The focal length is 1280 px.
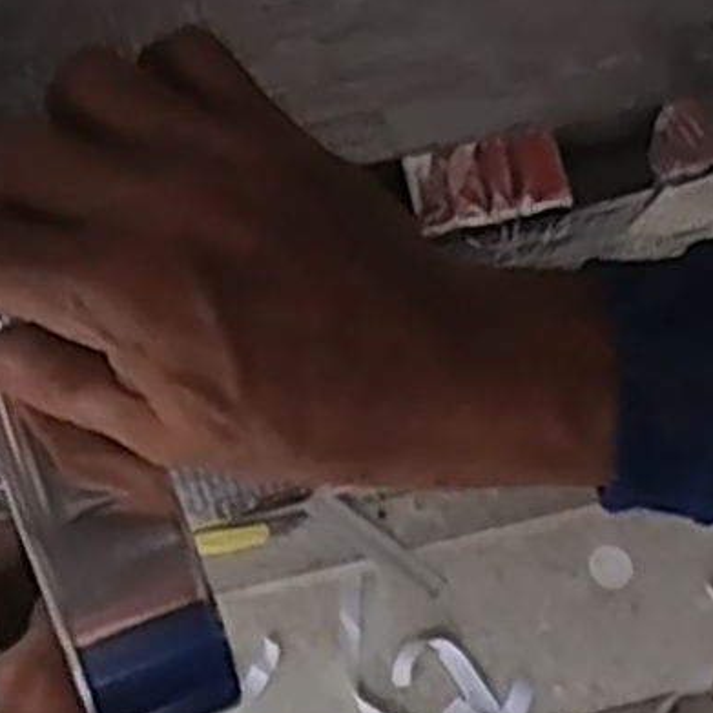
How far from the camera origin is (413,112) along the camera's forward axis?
38.5 cm

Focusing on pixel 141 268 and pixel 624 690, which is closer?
pixel 141 268

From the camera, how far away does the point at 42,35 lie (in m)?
0.401

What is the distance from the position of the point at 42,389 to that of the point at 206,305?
0.234ft

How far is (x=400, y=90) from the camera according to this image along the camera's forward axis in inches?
15.35

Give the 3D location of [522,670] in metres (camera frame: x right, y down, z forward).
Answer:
(0.357, 0.675, 2.744)

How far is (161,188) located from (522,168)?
4.84 inches

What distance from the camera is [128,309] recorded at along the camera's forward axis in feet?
1.010

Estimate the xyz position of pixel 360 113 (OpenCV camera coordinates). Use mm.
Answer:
(1, -73, 386)

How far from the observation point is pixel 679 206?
42.5 cm

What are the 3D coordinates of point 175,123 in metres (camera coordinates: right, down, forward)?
(-0.046, -0.060, 0.329)

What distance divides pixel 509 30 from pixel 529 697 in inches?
98.81

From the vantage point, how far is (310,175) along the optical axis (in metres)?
0.335

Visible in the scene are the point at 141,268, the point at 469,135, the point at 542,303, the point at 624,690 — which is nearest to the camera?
the point at 141,268

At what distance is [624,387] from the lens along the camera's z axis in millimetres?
323

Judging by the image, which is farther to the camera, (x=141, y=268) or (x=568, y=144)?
(x=568, y=144)

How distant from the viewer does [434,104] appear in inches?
15.16

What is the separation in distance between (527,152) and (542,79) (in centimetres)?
2.6

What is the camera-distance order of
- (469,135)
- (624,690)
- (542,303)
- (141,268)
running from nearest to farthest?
(141,268), (542,303), (469,135), (624,690)

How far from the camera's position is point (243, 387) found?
12.49 inches

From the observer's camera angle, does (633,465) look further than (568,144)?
No

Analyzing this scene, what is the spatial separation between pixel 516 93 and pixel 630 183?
1.69 inches
